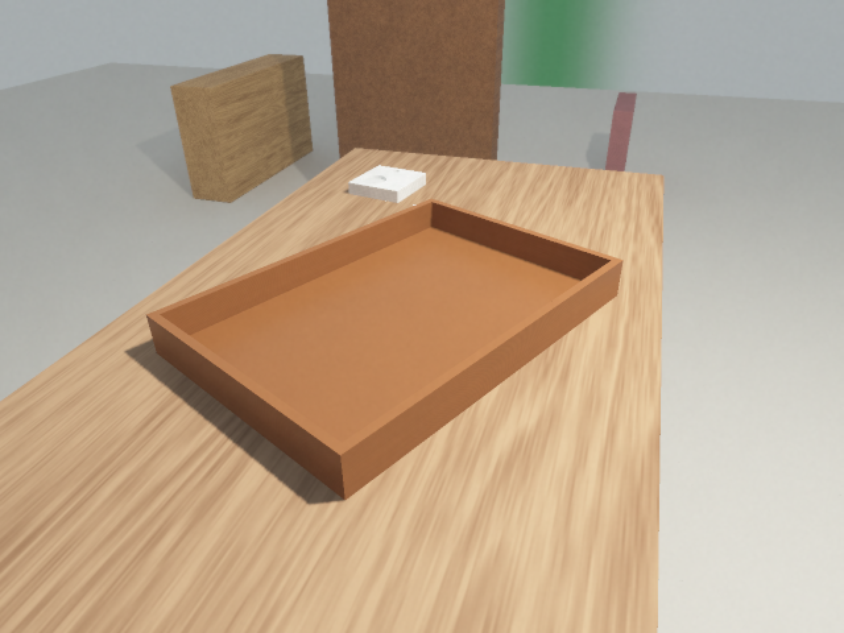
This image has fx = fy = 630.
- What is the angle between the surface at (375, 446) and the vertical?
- 0°
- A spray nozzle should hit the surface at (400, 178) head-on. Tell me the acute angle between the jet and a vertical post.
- 1°
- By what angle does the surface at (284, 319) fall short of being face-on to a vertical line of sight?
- 0°
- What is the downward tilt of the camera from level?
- 31°
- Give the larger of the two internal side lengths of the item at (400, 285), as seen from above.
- 38.1cm
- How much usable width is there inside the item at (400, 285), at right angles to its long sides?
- 25.9cm
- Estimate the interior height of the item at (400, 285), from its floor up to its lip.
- 3.5cm
